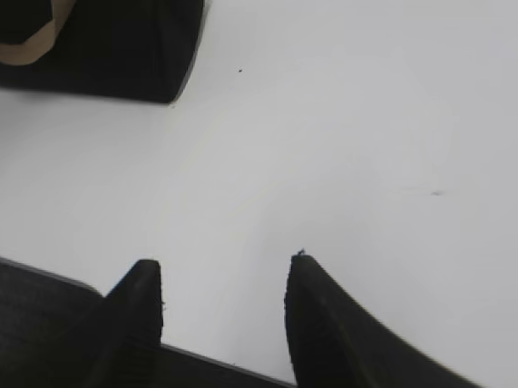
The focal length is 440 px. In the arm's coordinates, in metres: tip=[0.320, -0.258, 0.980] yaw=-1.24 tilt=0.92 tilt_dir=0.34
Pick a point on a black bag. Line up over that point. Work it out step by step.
Black bag: pixel (118, 44)
Going straight down, the gripper lands at: (225, 385)
Offset right in the image ≈ -0.085 m
Offset up in the image ≈ 0.257 m
Image right, in the arm's axes = (cos(yaw), sin(yaw)) = (cos(-1.24), sin(-1.24)) = (0.325, -0.946)
Image up, in the arm's axes = (-sin(yaw), cos(yaw)) = (0.946, 0.325)
Move = offset right * image right + offset up * image up = -0.085 * (0.325, -0.946) + 0.257 * (0.946, 0.325) = (0.215, 0.164) m
Goal = tip + move = (0.320, -0.258) + (0.215, 0.164) = (0.535, -0.094) m
Length of the move = sqrt(0.215^2 + 0.164^2) = 0.270 m
Already lined up (within 0.02 m)? 0.270 >= 0.02, so no
